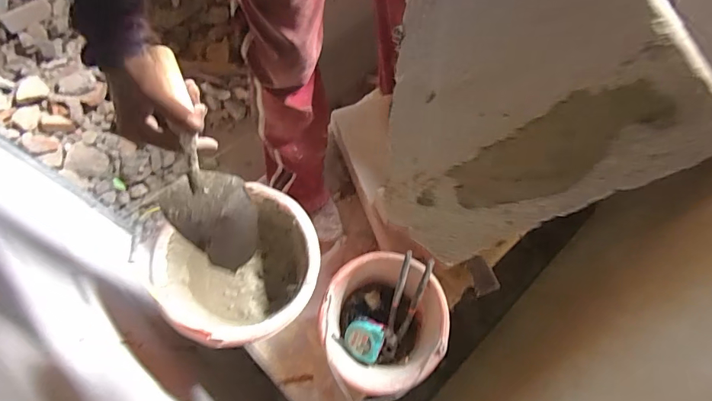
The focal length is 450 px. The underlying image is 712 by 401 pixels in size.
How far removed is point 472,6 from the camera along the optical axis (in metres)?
0.365

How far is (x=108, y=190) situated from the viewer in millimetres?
1795

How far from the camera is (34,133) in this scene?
1767 mm

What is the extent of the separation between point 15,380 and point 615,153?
0.597 meters

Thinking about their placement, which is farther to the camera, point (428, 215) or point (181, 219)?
point (181, 219)

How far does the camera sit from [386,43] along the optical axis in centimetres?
100.2

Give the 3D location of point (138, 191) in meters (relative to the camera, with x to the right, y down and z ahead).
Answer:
(-0.895, -0.036, 1.831)

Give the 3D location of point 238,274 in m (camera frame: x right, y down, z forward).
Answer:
(-0.233, 0.148, 0.887)

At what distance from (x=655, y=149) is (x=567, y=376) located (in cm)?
76.1

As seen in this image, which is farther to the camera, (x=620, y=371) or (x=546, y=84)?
(x=620, y=371)

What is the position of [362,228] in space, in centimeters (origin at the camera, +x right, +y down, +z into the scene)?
(1.5, 6.6, 106.0)

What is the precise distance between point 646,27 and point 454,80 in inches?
5.47

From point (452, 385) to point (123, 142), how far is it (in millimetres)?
1596

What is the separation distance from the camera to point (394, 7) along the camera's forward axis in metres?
0.882

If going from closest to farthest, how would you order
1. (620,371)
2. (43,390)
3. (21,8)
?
(43,390) → (620,371) → (21,8)

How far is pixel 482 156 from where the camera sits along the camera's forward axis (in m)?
0.263

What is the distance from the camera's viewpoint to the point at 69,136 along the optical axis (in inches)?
71.51

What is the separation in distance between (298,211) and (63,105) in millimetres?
1550

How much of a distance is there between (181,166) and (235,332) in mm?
1305

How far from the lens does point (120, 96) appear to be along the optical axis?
461 mm

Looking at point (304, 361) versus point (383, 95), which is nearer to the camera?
point (304, 361)

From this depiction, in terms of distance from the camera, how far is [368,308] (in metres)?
0.954

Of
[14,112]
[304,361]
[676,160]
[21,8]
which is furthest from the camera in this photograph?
[21,8]
